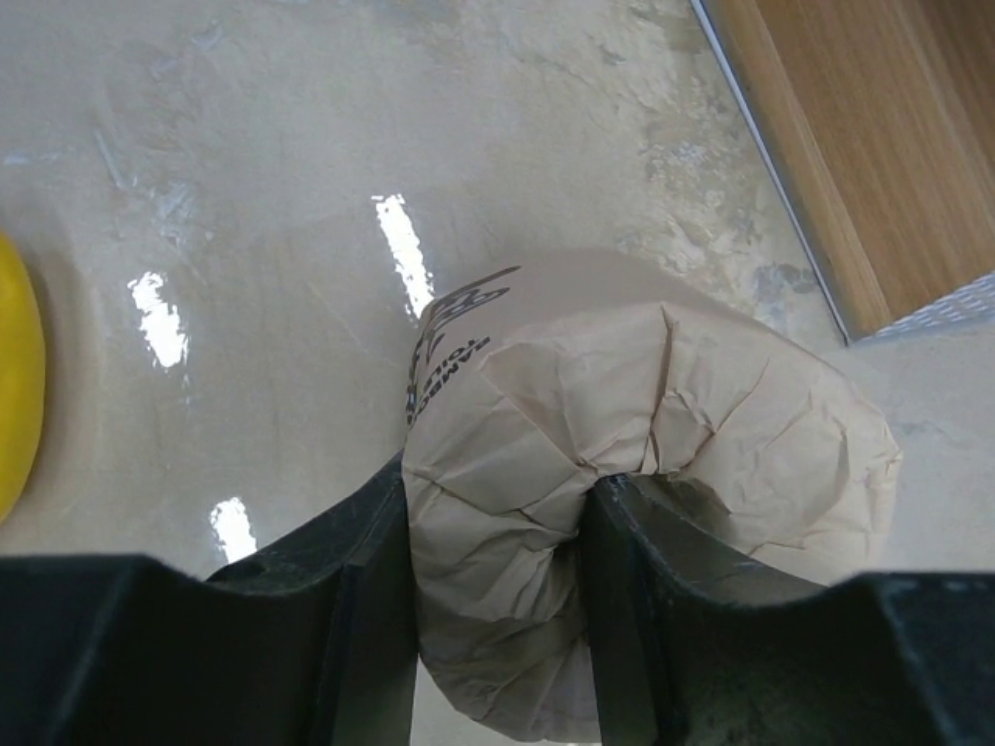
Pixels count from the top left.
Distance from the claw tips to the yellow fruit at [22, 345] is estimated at 6.8 inches.
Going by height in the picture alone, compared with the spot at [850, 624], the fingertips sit higher.
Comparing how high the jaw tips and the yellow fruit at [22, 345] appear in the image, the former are lower.
